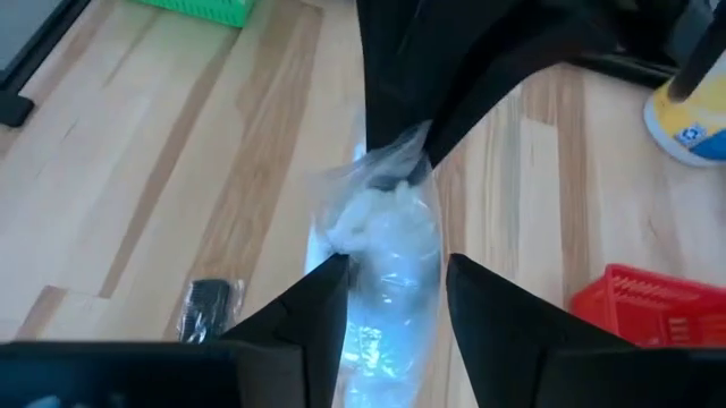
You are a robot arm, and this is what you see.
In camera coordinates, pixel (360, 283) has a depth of 12 cm.
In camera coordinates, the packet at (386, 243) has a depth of 11 cm.
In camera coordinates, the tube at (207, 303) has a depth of 27 cm.
